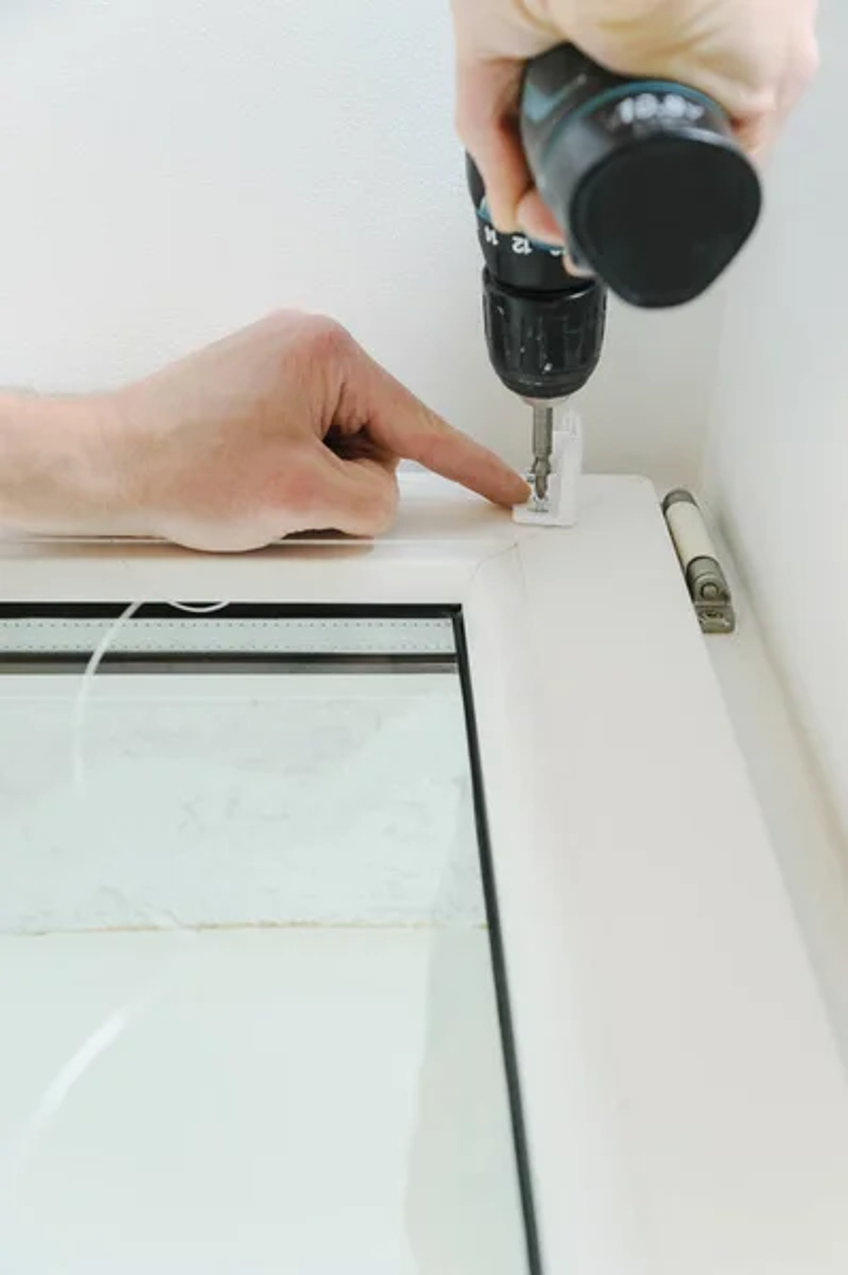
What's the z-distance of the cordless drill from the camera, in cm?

72.4 centimeters.

